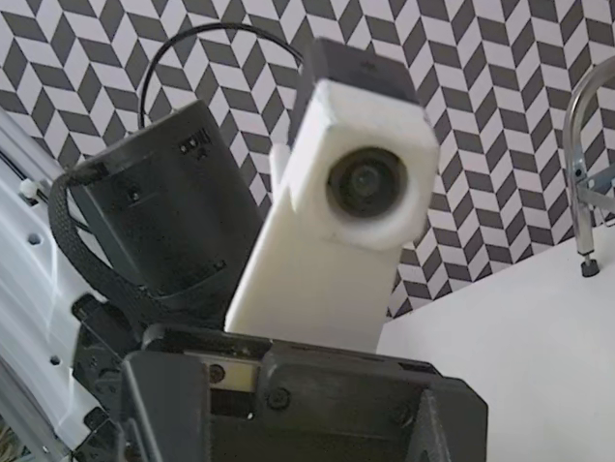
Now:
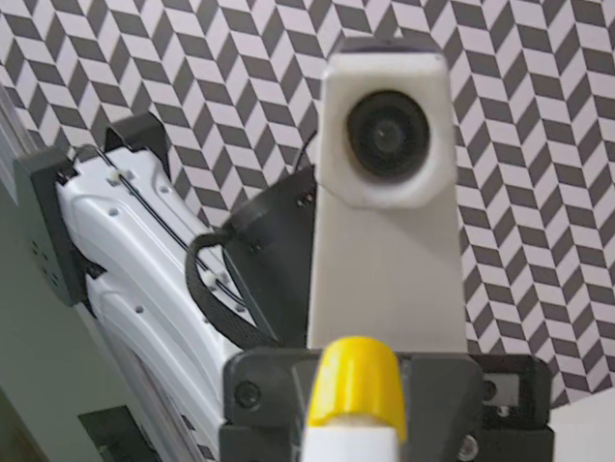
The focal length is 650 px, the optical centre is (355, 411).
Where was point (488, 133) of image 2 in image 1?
[311, 29]
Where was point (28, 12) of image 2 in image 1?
out of view
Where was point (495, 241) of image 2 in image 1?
hidden
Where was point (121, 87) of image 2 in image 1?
out of view
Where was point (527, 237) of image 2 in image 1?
hidden
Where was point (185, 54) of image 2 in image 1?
out of view
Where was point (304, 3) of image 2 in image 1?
out of view
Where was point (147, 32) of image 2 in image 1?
out of view
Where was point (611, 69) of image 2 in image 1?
out of view
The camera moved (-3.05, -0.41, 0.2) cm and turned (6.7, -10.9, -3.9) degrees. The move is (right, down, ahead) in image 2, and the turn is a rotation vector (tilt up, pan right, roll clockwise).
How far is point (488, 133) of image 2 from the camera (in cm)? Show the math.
In image 1: (311, 29)
Lens distortion: small, but non-square pixels can throw off triangulation
Depth ≈ 60.3 cm
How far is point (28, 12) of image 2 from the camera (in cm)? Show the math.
In image 1: out of view, so can't triangulate
Depth ≈ 59.7 cm
